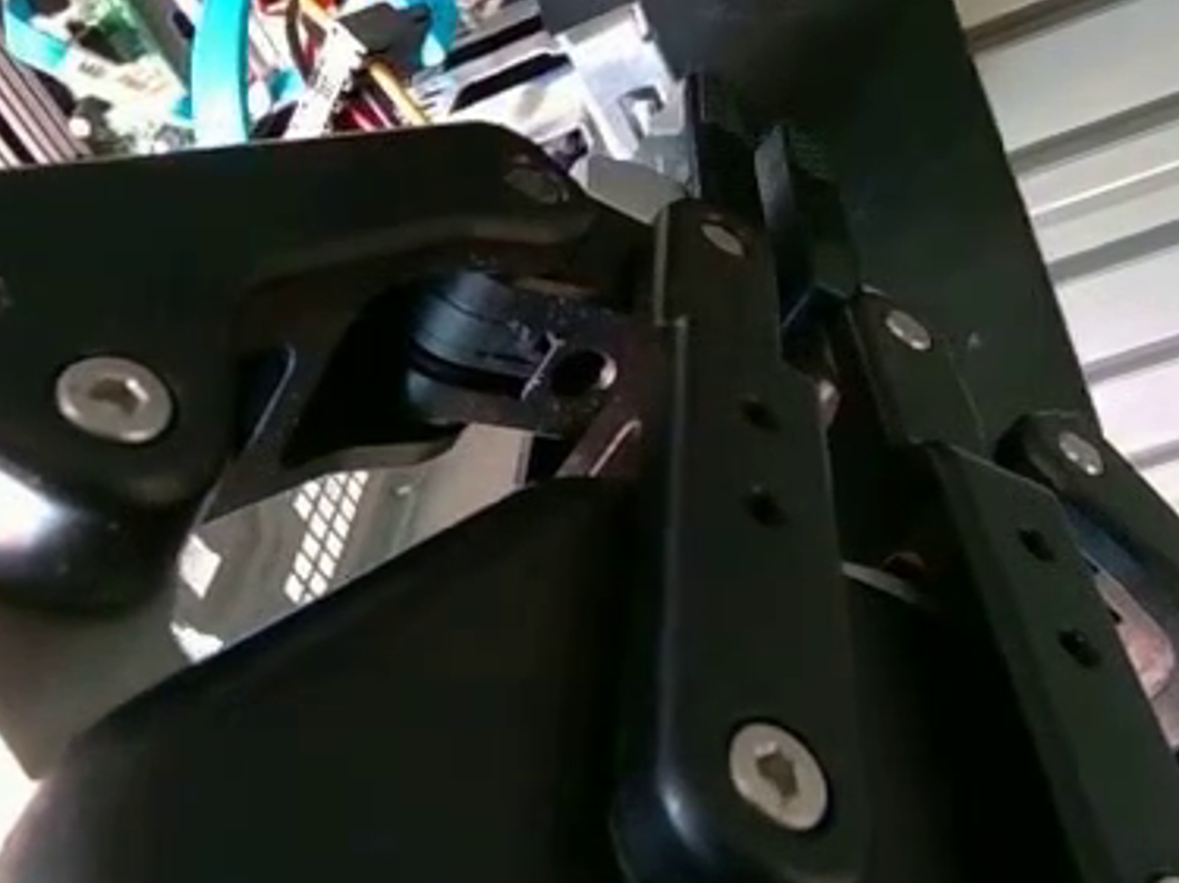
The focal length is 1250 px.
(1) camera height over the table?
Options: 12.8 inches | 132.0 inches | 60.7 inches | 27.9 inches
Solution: 12.8 inches
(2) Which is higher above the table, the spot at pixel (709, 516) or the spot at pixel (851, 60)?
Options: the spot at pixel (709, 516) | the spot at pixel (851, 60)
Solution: the spot at pixel (709, 516)
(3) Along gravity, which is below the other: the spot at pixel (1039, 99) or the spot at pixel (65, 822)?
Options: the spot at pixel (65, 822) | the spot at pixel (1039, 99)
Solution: the spot at pixel (1039, 99)
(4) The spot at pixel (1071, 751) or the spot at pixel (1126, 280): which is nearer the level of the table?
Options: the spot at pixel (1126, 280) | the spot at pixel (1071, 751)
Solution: the spot at pixel (1126, 280)
